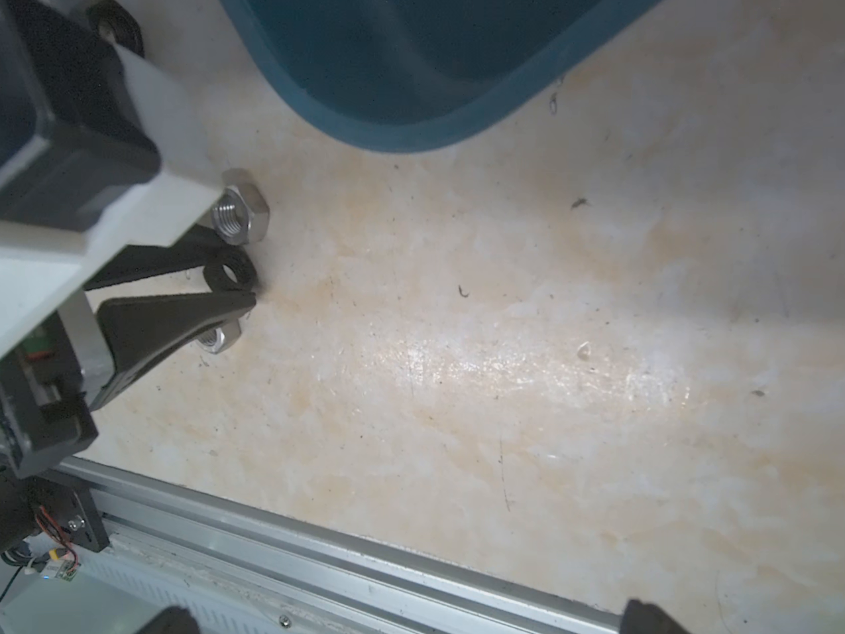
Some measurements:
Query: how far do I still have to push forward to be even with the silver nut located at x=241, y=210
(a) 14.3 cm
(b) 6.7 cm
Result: (a) 14.3 cm
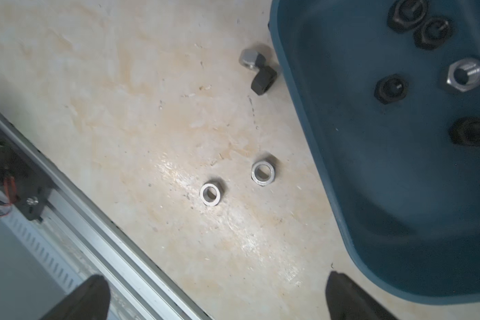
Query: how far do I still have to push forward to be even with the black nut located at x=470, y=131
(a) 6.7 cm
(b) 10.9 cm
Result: (b) 10.9 cm
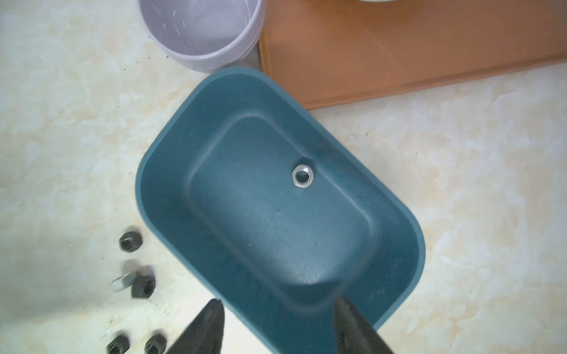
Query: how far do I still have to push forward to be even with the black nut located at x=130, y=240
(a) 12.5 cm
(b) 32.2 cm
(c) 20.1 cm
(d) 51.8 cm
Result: (a) 12.5 cm
